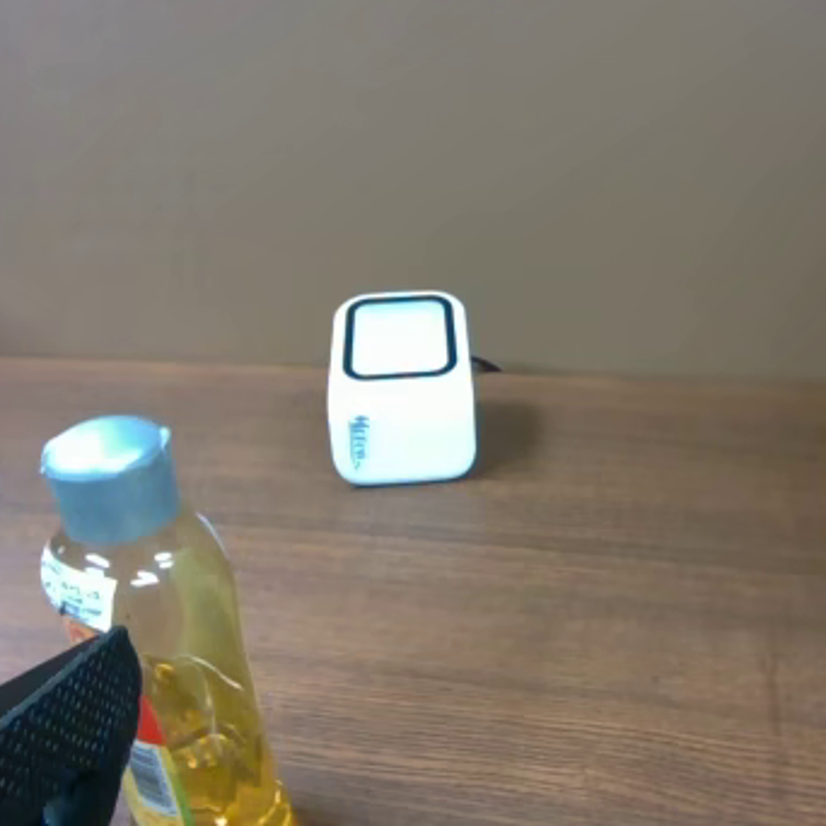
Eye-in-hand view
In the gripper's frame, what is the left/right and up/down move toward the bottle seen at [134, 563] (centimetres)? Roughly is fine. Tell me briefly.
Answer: Shift 10 cm to the left and 6 cm down.
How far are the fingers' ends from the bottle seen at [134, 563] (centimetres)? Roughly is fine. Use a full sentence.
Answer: The bottle seen at [134, 563] lies roughly 15 cm from the fingertips.
